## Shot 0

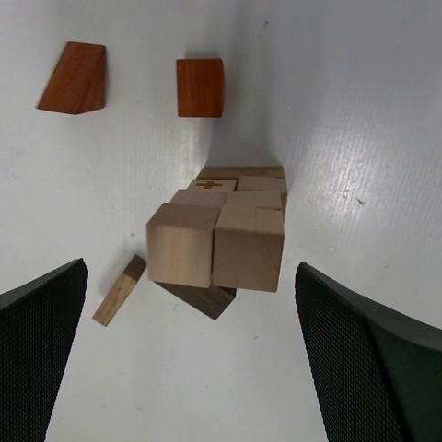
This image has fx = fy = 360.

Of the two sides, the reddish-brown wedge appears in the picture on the left.
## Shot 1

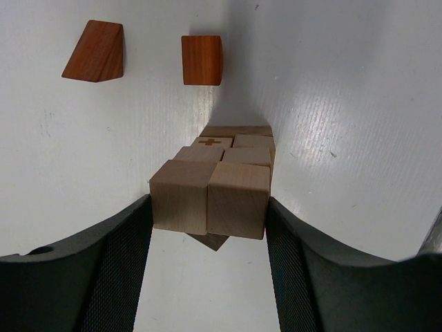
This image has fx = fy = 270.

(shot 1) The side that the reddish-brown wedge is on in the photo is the left.
